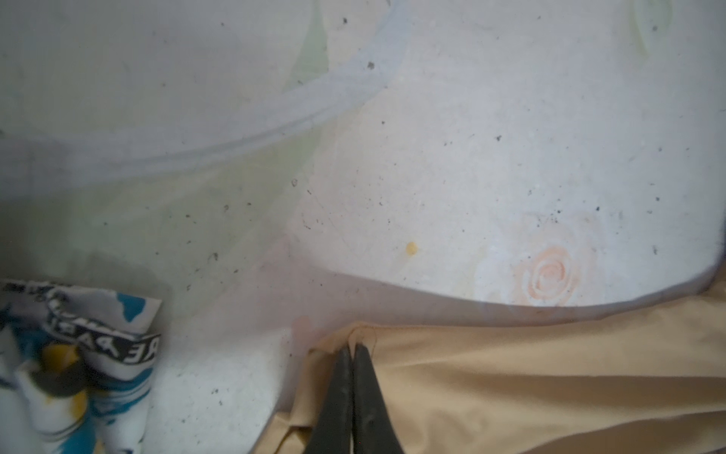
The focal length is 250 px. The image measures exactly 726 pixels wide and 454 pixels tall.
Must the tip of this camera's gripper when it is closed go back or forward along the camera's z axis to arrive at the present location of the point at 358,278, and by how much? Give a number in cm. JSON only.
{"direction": "forward", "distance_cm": 2.2}

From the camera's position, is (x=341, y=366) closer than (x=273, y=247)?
Yes

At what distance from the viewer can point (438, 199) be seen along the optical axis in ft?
0.40

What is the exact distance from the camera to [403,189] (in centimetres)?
11.8

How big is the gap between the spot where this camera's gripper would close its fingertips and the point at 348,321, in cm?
2.3

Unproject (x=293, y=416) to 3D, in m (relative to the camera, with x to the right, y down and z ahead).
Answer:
(-0.026, 0.079, 0.109)

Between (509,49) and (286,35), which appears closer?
(286,35)

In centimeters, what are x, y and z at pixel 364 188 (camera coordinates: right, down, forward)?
(0.4, -1.3, 11.4)

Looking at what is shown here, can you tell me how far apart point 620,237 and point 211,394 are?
233 mm

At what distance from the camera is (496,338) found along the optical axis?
0.13m

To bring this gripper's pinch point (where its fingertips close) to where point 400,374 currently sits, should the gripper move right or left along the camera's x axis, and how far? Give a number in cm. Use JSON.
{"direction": "right", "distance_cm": 2.3}

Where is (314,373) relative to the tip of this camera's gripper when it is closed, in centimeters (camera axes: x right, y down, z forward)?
(-1.7, 1.2, 1.7)

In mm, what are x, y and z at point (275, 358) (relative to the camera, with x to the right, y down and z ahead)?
(-33, 56, 109)

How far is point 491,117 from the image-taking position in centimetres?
12.8

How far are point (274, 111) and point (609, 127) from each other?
0.19 m

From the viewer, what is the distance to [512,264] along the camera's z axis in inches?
5.36

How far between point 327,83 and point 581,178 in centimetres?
14.9

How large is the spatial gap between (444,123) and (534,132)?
0.06 metres

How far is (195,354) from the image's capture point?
10.1cm

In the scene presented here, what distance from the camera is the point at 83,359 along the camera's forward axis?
8.1cm

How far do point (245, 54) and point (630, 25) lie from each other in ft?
0.70

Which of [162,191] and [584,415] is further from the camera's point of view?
[584,415]

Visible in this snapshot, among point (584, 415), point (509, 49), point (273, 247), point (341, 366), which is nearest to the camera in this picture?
point (341, 366)

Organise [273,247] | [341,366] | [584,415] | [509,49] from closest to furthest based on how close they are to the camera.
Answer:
[341,366] < [273,247] < [509,49] < [584,415]

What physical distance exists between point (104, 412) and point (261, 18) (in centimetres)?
14.3

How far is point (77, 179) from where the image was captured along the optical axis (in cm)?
8.8

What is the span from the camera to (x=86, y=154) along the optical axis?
89 mm
